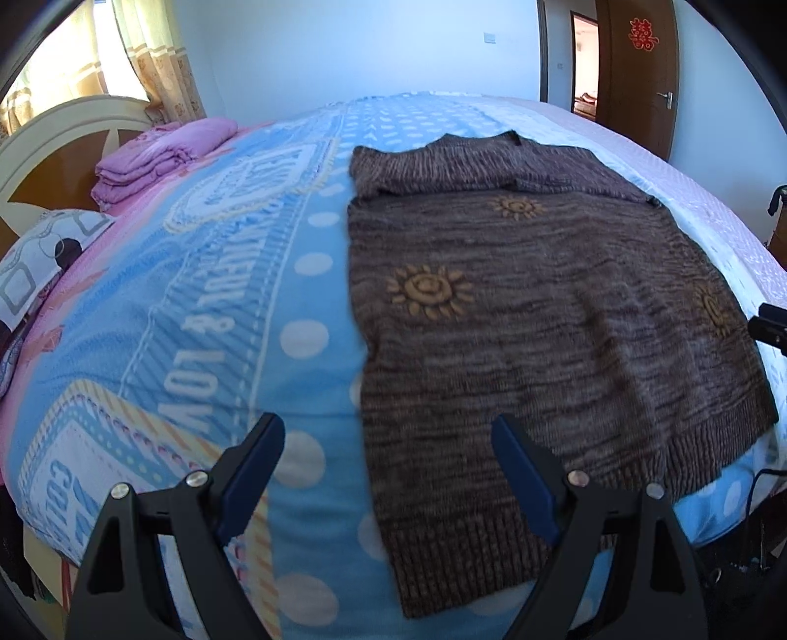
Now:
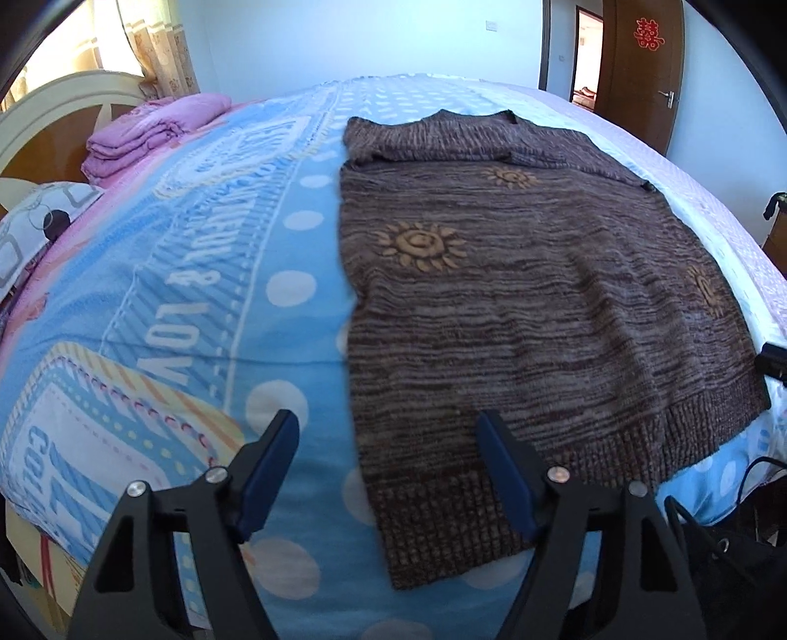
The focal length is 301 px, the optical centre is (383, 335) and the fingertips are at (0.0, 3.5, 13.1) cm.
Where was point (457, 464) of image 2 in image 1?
[464, 508]
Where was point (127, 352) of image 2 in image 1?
[147, 397]
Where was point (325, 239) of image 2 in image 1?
[336, 285]
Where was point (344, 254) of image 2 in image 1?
[354, 303]
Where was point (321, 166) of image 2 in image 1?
[329, 201]
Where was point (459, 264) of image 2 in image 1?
[467, 309]
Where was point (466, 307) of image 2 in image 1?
[473, 356]
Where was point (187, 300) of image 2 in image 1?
[203, 347]
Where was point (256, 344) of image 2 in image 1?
[273, 395]
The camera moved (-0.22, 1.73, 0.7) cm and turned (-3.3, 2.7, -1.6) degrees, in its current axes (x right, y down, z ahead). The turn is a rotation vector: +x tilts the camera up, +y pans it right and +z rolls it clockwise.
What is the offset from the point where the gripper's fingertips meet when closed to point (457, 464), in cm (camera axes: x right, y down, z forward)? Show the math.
Match in image 1: (464, 508)
Lens distortion: too large to triangulate
Depth by eye ≈ 10.9 cm
Right of the camera ≈ 2.9 cm
Down from the camera ≈ 5.1 cm
From the fingertips = (right, down, depth) − fingertips = (2.9, 5.1, 10.9) − (0.0, 3.5, 13.1) = (2.9, 1.6, -2.2) cm
Between the fingers? maybe
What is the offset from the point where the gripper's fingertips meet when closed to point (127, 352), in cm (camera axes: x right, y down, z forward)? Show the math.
Match in image 1: (147, 397)
Lens distortion: too large to triangulate
Depth by eye ≈ 14.1 cm
Right of the camera ≈ -16.5 cm
Down from the camera ≈ 1.1 cm
From the fingertips = (right, down, depth) − fingertips = (-16.5, 1.1, 14.1) − (0.0, 3.5, 13.1) = (-16.5, -2.4, 1.0) cm
Between the fingers? no
